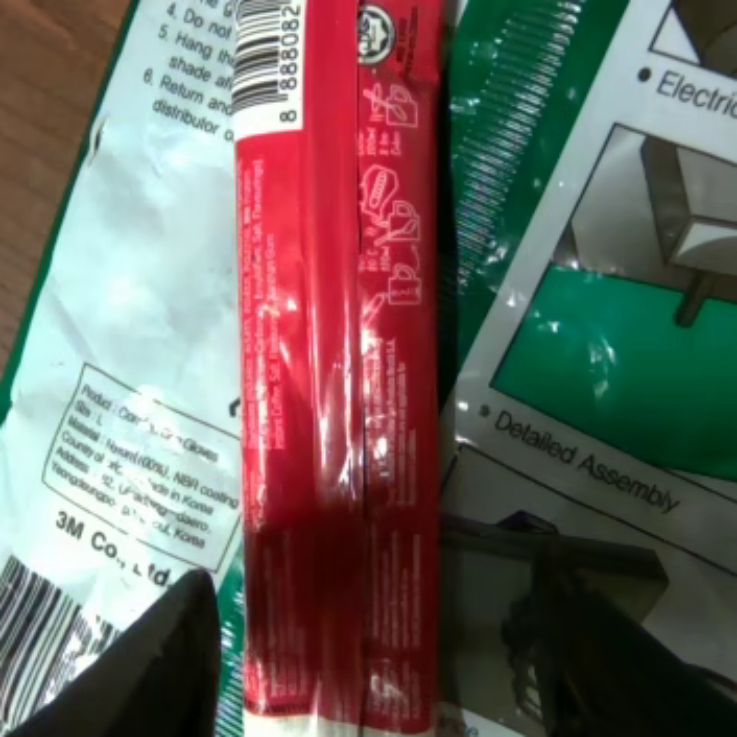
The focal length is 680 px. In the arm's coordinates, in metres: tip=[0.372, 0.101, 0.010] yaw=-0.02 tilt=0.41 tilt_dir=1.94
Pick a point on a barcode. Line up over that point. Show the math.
Barcode: at (36, 639)
Spot straight below the gripper: (355, 621)
Error right in the picture: about -0.058 m
Error up in the picture: about -0.013 m
Picture right, in the arm's axes = (cos(yaw), sin(yaw)) = (cos(-0.02), sin(-0.02)) = (1.000, -0.020)
Picture up, in the arm's axes = (-sin(yaw), cos(yaw)) = (0.020, 1.000)
Move = error right * picture right + error up * picture up = -0.058 * (1.000, -0.020) + (-0.013) * (0.020, 1.000) = (-0.058, -0.012) m
Goal = tip + move = (0.372, 0.101) + (-0.058, -0.012) = (0.314, 0.089) m
Length of the move = sqrt((-0.058)^2 + (-0.012)^2) = 0.059 m
Lined up before the move (within 0.02 m)? 0.059 >= 0.02, so no
